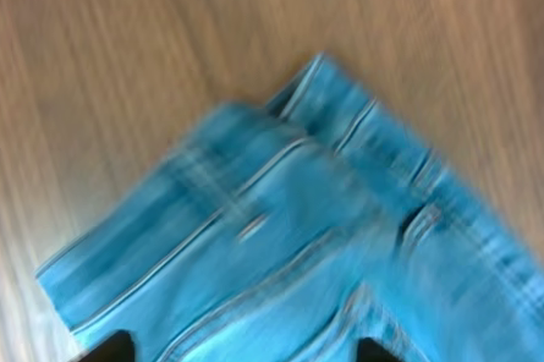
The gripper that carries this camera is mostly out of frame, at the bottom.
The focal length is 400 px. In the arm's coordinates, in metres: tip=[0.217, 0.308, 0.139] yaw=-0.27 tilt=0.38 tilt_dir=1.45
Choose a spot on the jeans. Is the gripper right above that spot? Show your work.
Jeans: pixel (301, 240)
Going straight down, the gripper lands at: (259, 251)
Gap right in the image ≈ 0.024 m
Gap up in the image ≈ 0.007 m
Image right, in the arm's axes = (cos(yaw), sin(yaw)) = (cos(-0.27), sin(-0.27)) = (0.964, -0.267)
Image up, in the arm's axes = (-sin(yaw), cos(yaw)) = (0.267, 0.964)
Move = gap right * image right + gap up * image up = 0.024 * (0.964, -0.267) + 0.007 * (0.267, 0.964) = (0.025, 0.000) m
Target = tip + move = (0.217, 0.308) + (0.025, 0.000) = (0.242, 0.308) m
Length of the move = sqrt(0.025^2 + 0.000^2) = 0.025 m
Lined up (within 0.02 m)? 0.025 >= 0.02, so no
